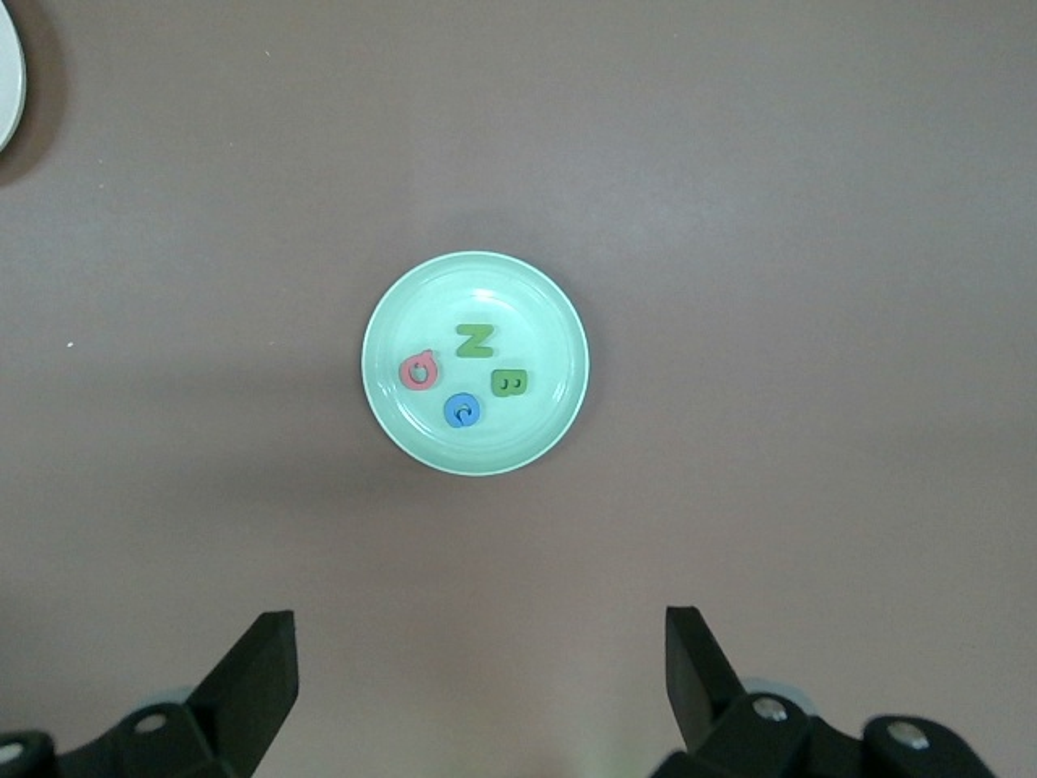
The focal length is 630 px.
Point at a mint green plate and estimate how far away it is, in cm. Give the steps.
Pixel: (477, 363)
Edges: (395, 283), (555, 444)
Size in the image = √((555 − 395)² + (444 − 283)²) = 227 px
Actual size ≈ 19.9 cm
Distance = focal length × actual size / size in the image = 630 × 19.9 / 227 = 55.2 cm
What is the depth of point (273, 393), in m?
0.57
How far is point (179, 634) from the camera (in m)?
0.61
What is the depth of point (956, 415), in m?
0.59
